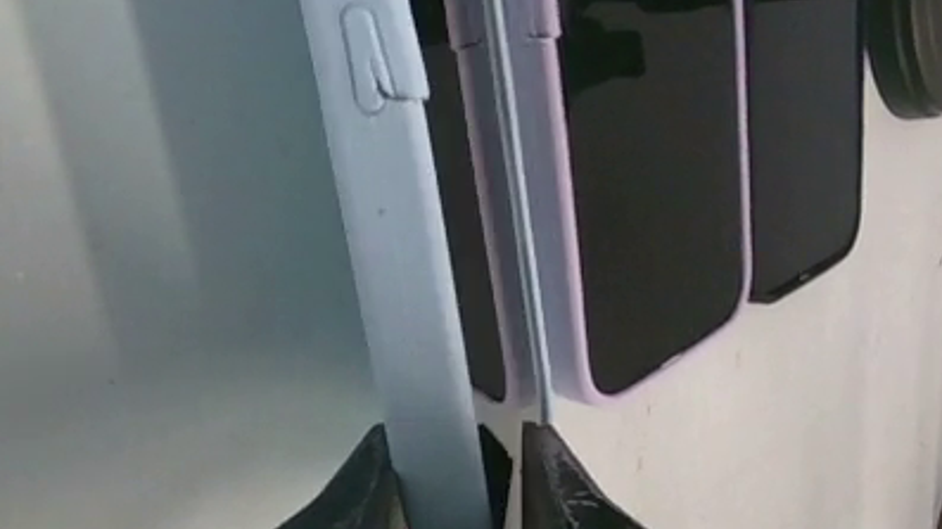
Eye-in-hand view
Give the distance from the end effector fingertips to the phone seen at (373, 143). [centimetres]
5.5 centimeters
